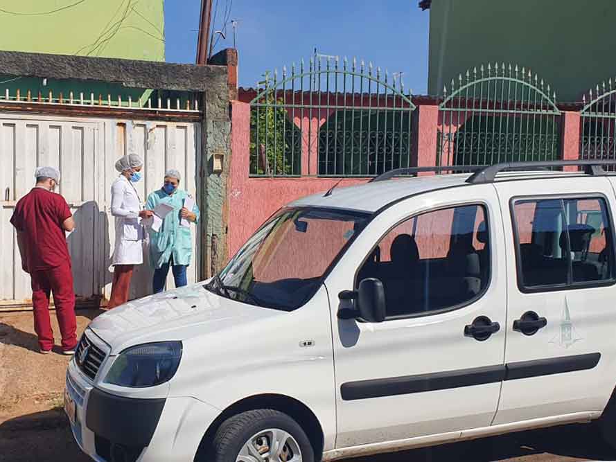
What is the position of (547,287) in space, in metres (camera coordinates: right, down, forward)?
(1.44, 0.34, 4.45)

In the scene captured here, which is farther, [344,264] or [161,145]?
[161,145]

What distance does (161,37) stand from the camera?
435 inches

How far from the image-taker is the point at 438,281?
4304mm

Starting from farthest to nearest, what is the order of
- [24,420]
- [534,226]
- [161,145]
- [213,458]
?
[161,145] → [24,420] → [534,226] → [213,458]

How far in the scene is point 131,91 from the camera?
8.47 meters

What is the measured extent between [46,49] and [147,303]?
679 centimetres

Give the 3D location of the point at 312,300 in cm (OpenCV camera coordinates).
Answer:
(2, 38, 399)

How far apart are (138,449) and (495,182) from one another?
2.58 metres

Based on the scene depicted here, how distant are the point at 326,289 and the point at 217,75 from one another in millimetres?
4919

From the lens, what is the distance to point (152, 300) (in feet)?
15.4

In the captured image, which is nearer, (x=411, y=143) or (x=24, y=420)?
(x=24, y=420)

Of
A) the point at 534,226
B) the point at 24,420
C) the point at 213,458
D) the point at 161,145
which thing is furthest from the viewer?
the point at 161,145

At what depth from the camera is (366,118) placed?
922 centimetres

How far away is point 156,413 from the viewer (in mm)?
3642

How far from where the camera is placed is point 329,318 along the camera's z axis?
397 cm

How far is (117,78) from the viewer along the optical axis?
802 centimetres

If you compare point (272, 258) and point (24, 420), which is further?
point (24, 420)

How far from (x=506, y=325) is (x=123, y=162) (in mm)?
4699

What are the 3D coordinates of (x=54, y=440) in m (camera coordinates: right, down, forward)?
(-1.85, 1.52, 5.33)

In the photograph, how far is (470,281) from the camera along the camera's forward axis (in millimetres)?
4337

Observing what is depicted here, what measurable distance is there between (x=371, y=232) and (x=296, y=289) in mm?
541

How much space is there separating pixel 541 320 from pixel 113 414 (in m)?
2.49
